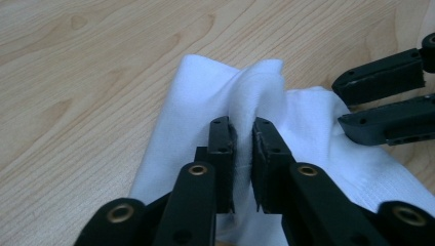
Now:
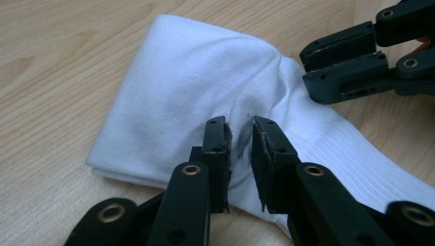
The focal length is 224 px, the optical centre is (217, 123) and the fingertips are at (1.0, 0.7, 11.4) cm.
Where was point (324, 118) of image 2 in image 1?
[371, 159]
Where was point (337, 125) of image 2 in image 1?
[387, 169]
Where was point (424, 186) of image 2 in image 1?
out of view
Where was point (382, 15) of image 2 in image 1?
[429, 41]
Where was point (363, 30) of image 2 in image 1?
[407, 59]
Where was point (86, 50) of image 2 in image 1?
[118, 88]
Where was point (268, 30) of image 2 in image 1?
[299, 52]
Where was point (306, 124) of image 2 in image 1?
[350, 164]
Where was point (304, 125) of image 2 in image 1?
[348, 165]
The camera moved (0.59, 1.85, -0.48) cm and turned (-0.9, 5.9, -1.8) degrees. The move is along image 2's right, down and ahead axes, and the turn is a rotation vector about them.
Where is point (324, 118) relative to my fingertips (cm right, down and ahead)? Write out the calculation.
Match in image 1: (371, 159)
Lens distortion: small
Without the rotation = (371, 159) rotated by (0.9, -5.9, 1.8) degrees = (338, 157)
Disparity in y = 157 − 118 = 39 px
Pixels from centre = 157 − 123 = 34 px
Depth = (focal length × move down − pixels from centre × move ahead) ÷ disparity = (224 × 1.85 − 34 × (-0.48)) ÷ 39 = (414.4 − (-16.32)) ÷ 39 = 430.72 ÷ 39 = 11.0 cm
Right of the camera = (x − centre x) × depth ÷ focal length = (324 − 217) × 11.0 ÷ 224 = 5.3 cm
Down from the camera = (y − centre y) × depth ÷ focal length = (118 − 123) × 11.0 ÷ 224 = -0.2 cm
From the fingertips = (right, down, depth) − fingertips = (5.3, -0.2, 11.0) − (1.0, 0.7, 11.4) = (4.3, -0.9, -0.4) cm
If I closed now, would that point be between the fingertips? maybe
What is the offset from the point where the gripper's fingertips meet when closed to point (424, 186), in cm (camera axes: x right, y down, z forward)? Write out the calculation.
Match in image 1: out of view, so can't triangulate
Depth ≈ 10.5 cm
Right of the camera = (x − centre x) × depth ÷ focal length = (424 − 217) × 10.5 ÷ 224 = 9.7 cm
Down from the camera = (y − centre y) × depth ÷ focal length = (186 − 123) × 10.5 ÷ 224 = 3.0 cm
From the fingertips = (right, down, depth) − fingertips = (9.7, 3.0, 10.5) − (1.0, 0.7, 11.4) = (8.7, 2.3, -0.9) cm
If I closed now, would that point be between the fingertips? no
